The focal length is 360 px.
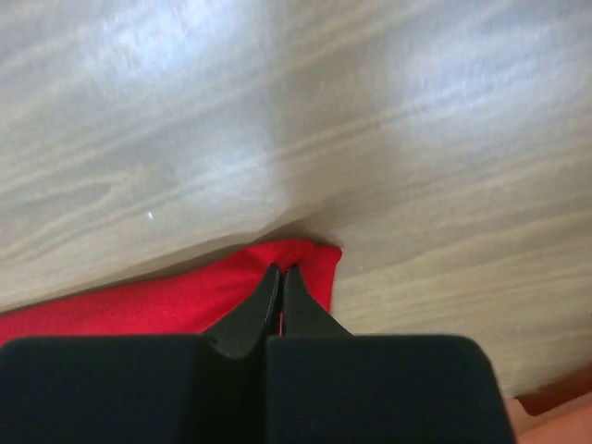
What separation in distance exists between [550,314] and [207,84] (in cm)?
18.6

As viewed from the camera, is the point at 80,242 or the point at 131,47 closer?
the point at 131,47

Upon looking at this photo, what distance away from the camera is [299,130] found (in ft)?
0.425

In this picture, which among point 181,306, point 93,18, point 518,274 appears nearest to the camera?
point 93,18

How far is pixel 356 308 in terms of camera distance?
0.610 feet

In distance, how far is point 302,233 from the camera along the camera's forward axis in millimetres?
159

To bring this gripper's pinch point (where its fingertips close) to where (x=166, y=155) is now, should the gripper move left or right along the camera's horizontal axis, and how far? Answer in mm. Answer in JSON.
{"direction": "left", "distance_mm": 46}

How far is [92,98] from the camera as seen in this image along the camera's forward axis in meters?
0.130

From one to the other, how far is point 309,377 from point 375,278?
14.5cm

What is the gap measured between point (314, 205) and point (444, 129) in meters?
0.056

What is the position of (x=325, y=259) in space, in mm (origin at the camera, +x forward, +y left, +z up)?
(160, -12, -16)

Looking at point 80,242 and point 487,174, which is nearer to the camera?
point 487,174

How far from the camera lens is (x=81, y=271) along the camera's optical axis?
0.191m

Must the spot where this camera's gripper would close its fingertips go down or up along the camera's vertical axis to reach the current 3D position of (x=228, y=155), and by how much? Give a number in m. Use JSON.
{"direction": "up", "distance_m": 0.046}

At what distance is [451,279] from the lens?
0.547ft

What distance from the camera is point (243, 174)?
143 mm

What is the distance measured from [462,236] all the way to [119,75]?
0.144m

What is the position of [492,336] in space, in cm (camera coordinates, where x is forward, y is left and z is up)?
(18.9, -10.2, -5.9)

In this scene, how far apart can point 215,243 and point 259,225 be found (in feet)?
0.081

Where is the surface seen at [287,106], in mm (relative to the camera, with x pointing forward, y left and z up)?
(125, 4, 40)

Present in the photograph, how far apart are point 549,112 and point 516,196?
0.107 ft

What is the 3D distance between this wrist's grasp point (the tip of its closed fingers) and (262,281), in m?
0.028

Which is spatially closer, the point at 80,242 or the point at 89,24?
the point at 89,24

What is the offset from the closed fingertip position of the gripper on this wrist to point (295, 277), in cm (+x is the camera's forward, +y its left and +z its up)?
(-2.3, -0.5, 0.1)

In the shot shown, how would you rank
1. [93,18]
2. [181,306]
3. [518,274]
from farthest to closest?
[181,306]
[518,274]
[93,18]

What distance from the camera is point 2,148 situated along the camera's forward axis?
148 mm

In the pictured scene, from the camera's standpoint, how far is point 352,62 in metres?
0.113
